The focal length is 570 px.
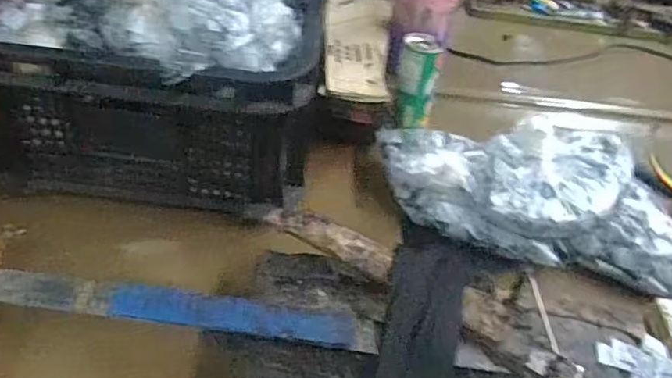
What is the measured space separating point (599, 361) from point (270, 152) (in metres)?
0.351

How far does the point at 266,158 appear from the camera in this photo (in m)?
0.576

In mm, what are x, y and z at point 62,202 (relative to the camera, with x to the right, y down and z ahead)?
(-297, 14, 608)

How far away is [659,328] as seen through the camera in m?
0.529

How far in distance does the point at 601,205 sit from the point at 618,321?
0.361 ft

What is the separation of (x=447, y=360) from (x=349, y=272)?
108mm

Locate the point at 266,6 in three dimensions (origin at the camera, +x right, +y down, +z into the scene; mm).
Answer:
(-72, -189, 572)

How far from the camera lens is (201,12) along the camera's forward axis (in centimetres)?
48.9

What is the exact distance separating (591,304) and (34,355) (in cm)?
50.0

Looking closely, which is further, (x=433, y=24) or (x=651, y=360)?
(x=433, y=24)

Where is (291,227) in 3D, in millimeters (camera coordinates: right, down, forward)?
(-41, 35, 523)

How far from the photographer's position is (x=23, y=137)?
566mm

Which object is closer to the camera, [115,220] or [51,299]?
[51,299]

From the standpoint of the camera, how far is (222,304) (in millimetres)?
461

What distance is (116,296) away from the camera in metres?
0.464

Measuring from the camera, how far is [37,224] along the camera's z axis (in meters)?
0.608

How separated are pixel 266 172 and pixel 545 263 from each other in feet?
0.979

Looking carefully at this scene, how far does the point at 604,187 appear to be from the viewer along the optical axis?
57.2 cm

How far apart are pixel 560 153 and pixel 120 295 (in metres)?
0.448

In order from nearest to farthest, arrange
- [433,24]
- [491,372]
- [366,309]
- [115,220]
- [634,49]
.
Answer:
[491,372]
[366,309]
[115,220]
[433,24]
[634,49]

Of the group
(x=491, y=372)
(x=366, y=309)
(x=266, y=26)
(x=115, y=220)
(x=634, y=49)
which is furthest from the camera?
(x=634, y=49)

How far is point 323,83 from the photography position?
0.711 meters
